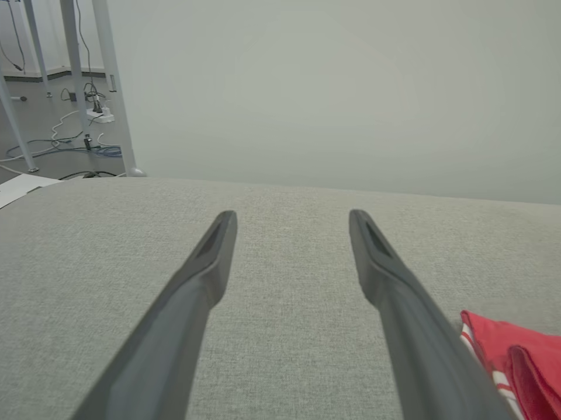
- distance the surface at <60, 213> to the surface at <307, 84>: 46.9 centimeters
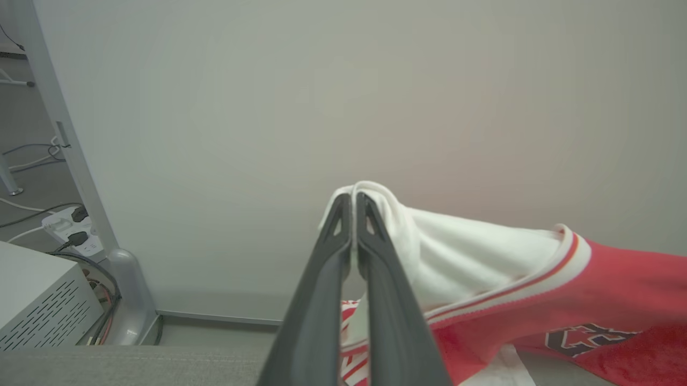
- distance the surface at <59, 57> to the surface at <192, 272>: 32.0 centimeters
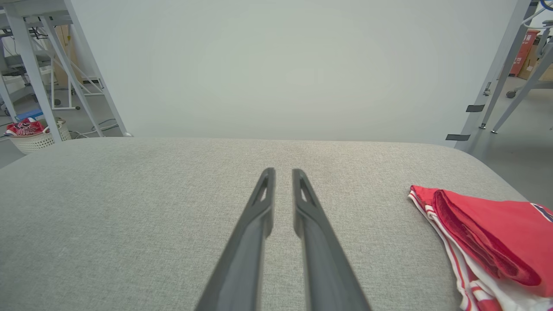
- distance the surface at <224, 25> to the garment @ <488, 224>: 66.8 centimeters
